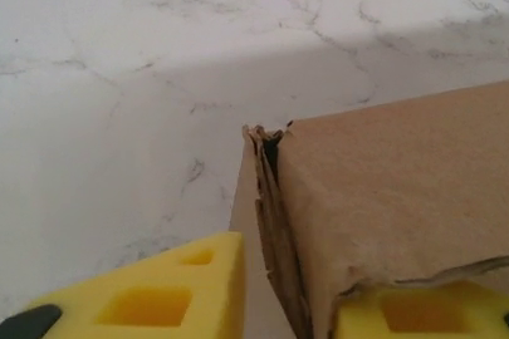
To reach the box seen at x=483, y=170, the hand has to go right.
In image space, the end effector points at the box seen at x=483, y=170 after moving up.
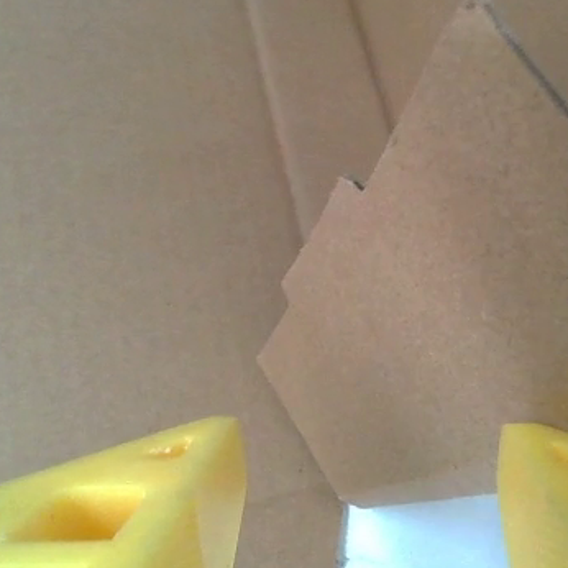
To reach the brown cardboard paper box seen at x=58, y=132, the hand has to go left.
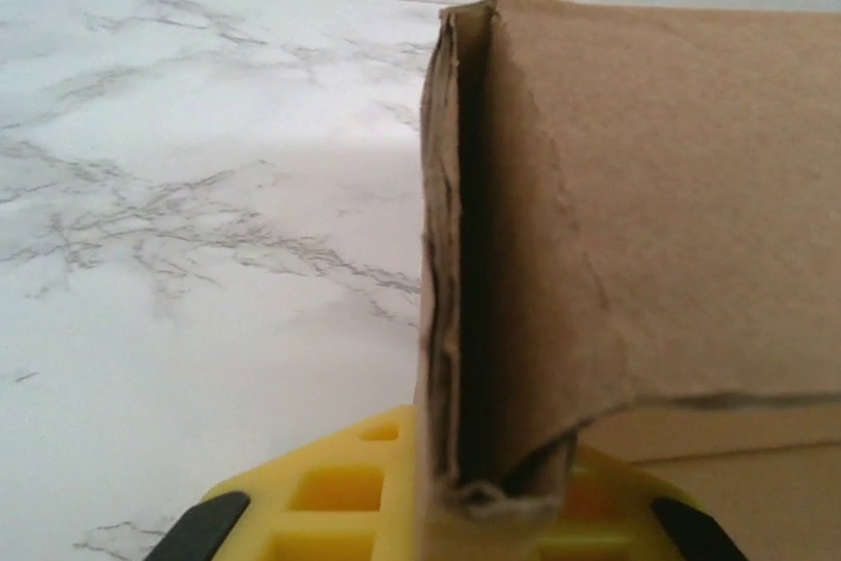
To reach the paper box seen at x=673, y=213, the hand has to go right.
